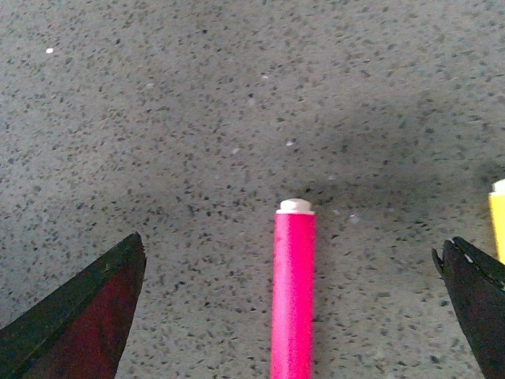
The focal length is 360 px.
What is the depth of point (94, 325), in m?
0.075
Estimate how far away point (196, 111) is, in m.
0.170
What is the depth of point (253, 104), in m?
0.164
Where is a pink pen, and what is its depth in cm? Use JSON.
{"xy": [293, 284], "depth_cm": 13.4}
